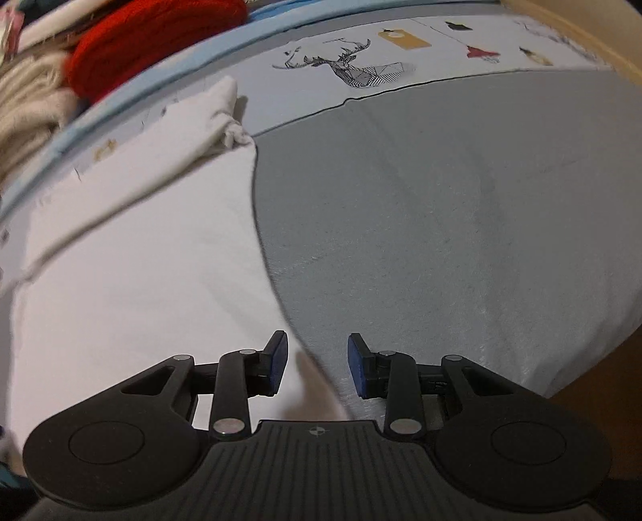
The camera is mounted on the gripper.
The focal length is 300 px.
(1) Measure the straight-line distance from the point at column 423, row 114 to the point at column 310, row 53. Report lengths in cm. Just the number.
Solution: 28.1
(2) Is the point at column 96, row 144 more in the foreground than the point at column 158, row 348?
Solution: No
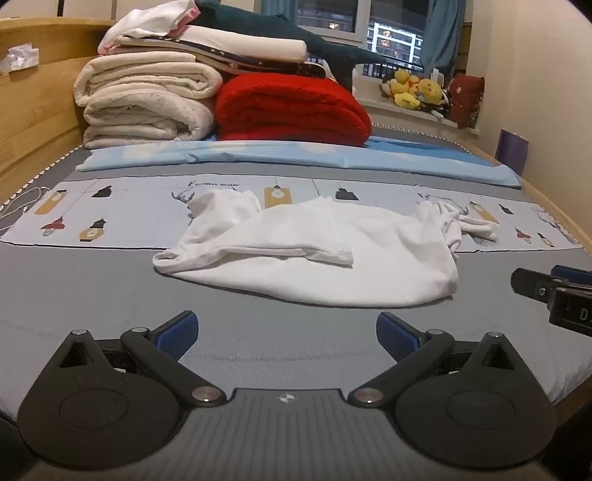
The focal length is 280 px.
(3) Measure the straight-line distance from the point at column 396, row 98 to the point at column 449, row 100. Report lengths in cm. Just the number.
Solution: 41.7
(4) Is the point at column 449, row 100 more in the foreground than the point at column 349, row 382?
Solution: No
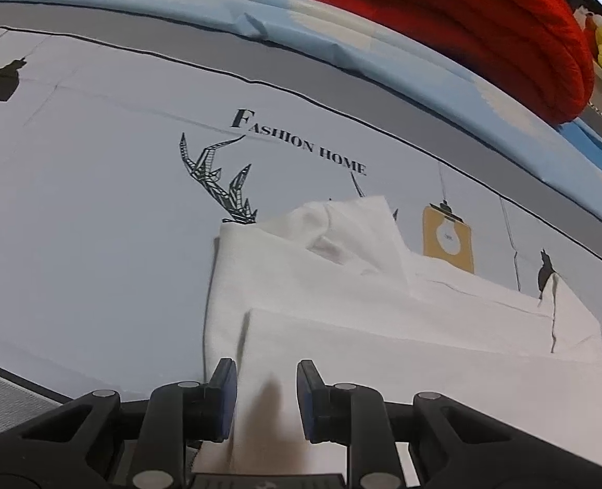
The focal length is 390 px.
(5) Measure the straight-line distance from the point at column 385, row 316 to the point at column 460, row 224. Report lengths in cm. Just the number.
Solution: 16.0
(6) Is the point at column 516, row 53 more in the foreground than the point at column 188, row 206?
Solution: No
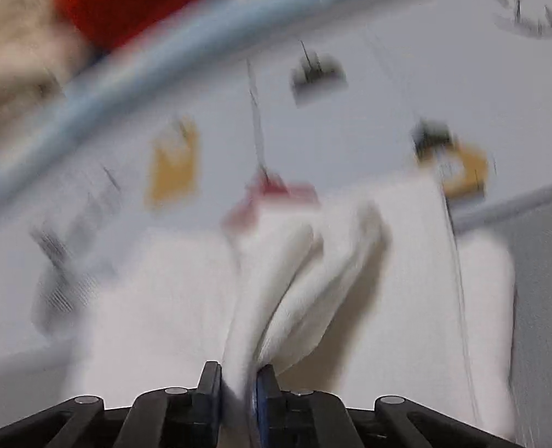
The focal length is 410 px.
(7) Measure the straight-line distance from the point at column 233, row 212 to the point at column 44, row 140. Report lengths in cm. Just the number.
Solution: 53.0
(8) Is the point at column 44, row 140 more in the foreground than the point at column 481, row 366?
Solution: No
